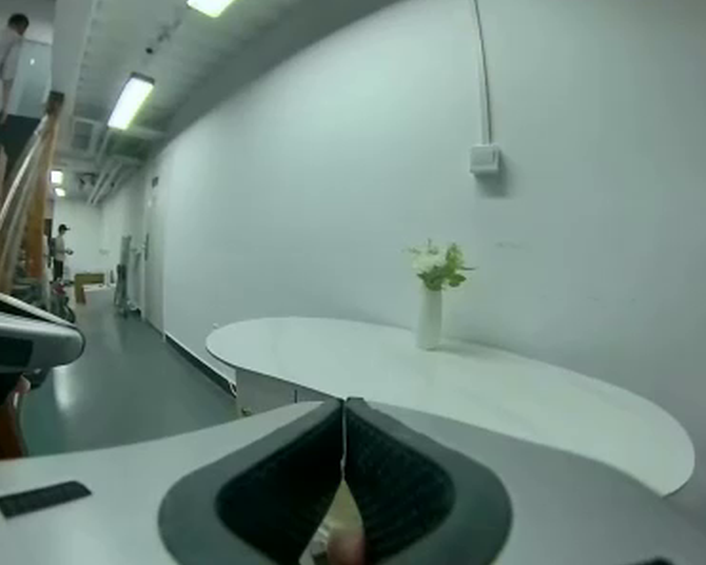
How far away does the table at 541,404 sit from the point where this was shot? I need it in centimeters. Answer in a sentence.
The camera sees the table at 541,404 at a depth of 46.7 centimeters.
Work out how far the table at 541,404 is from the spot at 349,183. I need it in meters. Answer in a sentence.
distance from the table at 541,404 to the spot at 349,183 is roughly 0.974 meters
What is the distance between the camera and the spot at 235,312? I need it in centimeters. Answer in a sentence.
The spot at 235,312 appears at a camera distance of 169.4 centimeters.
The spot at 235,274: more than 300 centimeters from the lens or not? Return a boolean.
false
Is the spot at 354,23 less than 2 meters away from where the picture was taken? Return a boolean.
true
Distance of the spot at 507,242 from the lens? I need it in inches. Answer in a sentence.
The distance from the camera to the spot at 507,242 is 30.6 inches.
